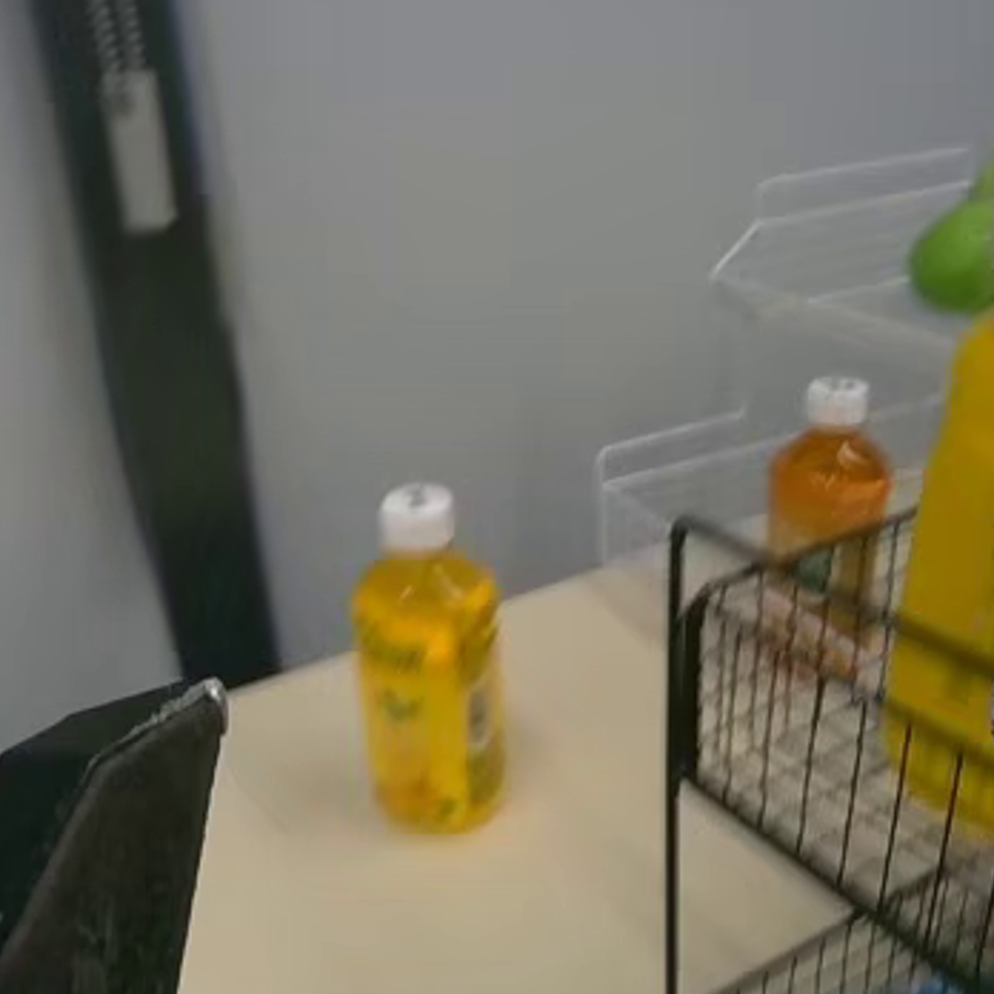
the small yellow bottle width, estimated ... 60 mm.
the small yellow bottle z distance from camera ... 473 mm.
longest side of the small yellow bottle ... 159 mm.
